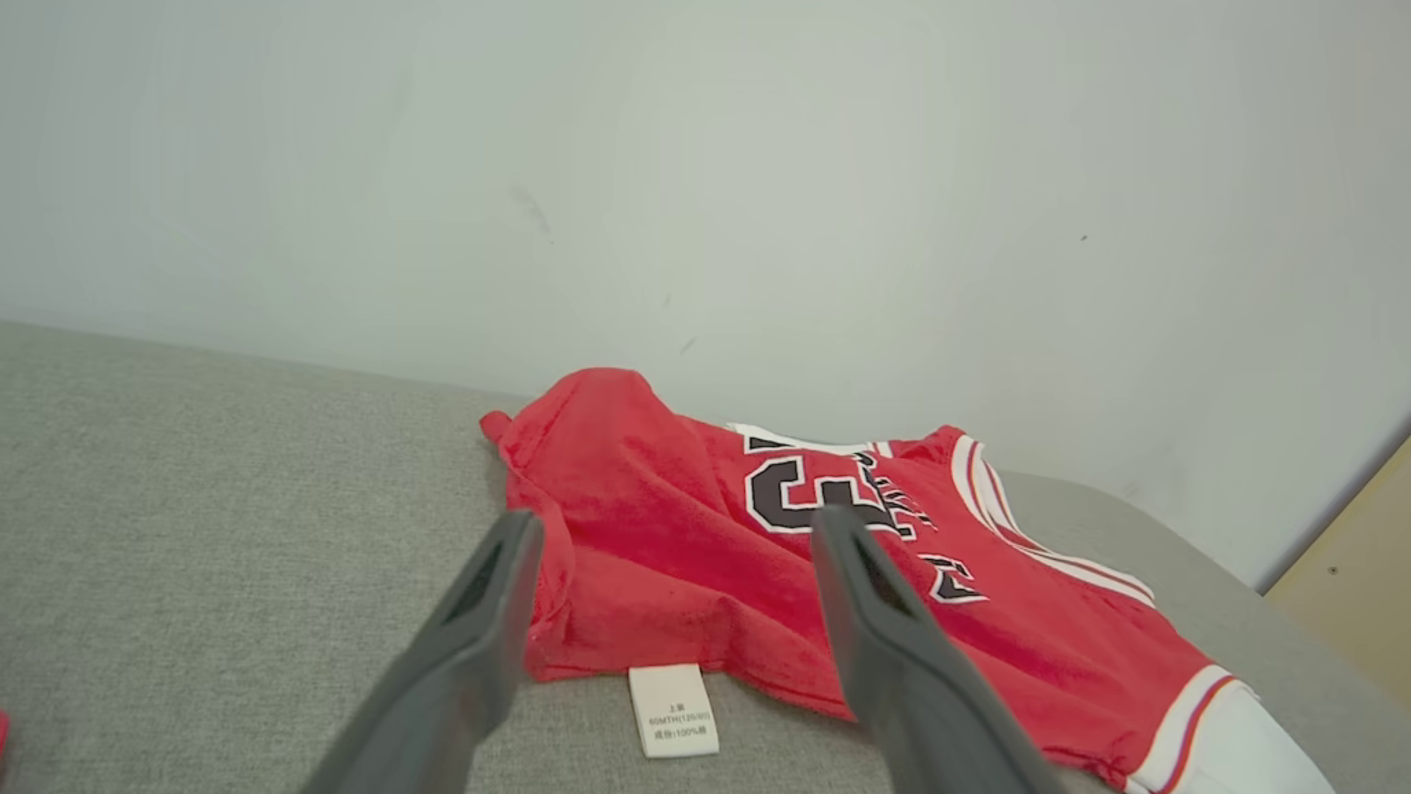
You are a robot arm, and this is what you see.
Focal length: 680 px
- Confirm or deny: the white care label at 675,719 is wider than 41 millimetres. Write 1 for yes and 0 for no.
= 0
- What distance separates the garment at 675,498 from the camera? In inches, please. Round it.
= 11
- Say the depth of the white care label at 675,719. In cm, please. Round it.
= 21
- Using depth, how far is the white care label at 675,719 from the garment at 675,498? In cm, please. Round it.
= 9
